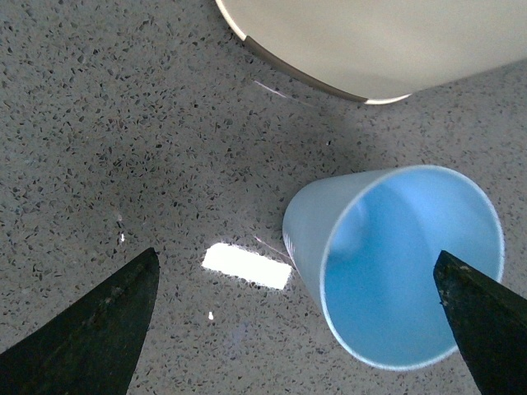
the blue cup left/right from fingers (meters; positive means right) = 0.051
